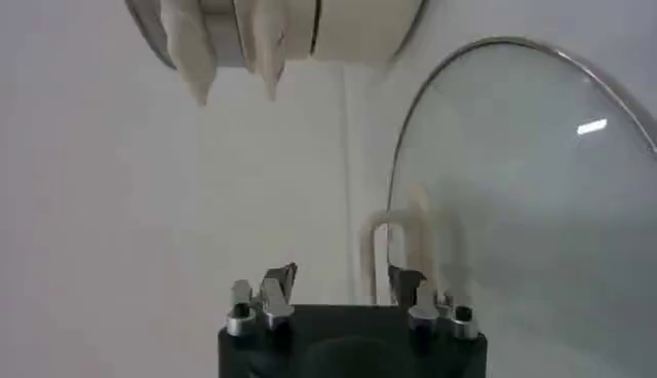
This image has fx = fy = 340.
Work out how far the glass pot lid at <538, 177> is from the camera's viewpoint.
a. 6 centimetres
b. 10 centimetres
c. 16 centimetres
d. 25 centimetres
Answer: c
